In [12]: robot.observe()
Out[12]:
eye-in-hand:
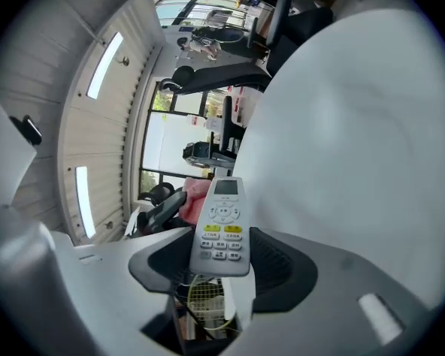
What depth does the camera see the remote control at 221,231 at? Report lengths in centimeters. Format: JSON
{"answer_cm": 7.7}

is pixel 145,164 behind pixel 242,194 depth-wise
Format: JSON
{"answer": true}

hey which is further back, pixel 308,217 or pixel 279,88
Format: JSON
{"answer": "pixel 279,88"}

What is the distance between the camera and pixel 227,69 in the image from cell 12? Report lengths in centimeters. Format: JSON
{"answer_cm": 53.1}

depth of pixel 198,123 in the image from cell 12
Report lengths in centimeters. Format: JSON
{"answer_cm": 249.8}

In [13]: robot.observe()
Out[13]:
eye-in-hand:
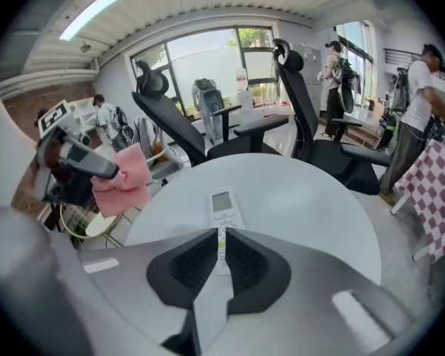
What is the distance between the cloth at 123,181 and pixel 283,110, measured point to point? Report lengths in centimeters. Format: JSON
{"answer_cm": 330.2}

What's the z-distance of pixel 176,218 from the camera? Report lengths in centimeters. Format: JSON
{"answer_cm": 21.8}

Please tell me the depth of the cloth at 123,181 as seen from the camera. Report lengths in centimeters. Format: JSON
{"answer_cm": 13.4}

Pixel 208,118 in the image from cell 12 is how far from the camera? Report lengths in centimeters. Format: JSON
{"answer_cm": 240.1}

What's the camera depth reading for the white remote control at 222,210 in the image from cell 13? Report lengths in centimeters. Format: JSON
{"answer_cm": 20.3}

